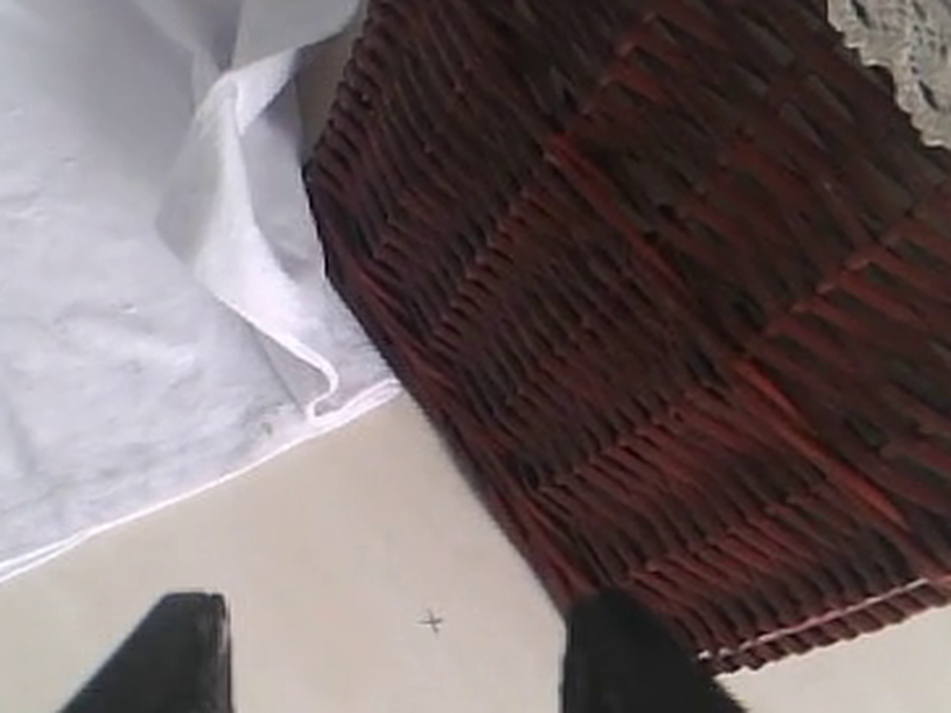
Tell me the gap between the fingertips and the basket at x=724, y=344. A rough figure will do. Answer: Approximately 29cm.
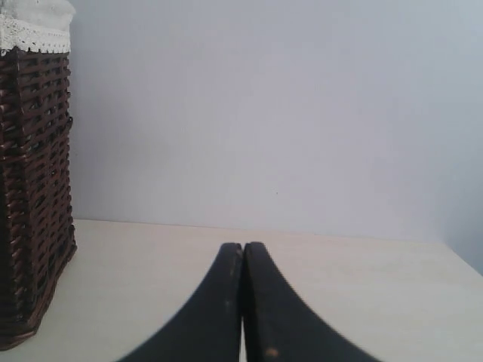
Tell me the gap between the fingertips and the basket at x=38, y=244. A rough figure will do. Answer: Approximately 39cm.
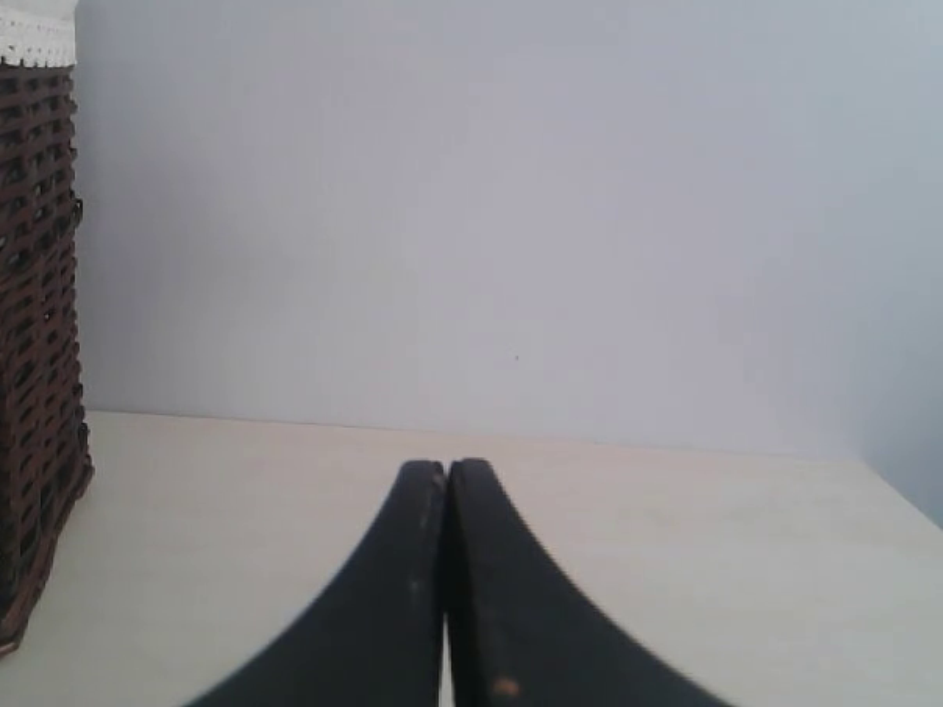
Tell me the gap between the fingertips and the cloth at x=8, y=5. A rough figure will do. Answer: Approximately 36cm.
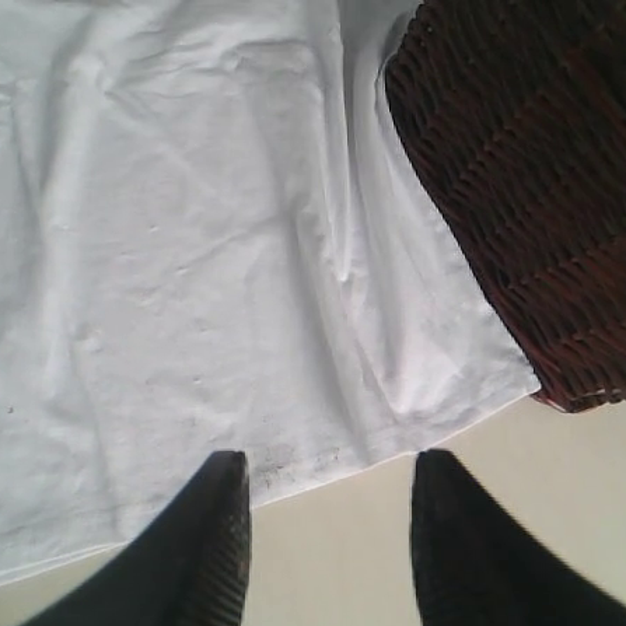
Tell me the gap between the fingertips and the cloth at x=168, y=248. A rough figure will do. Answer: Approximately 35cm.
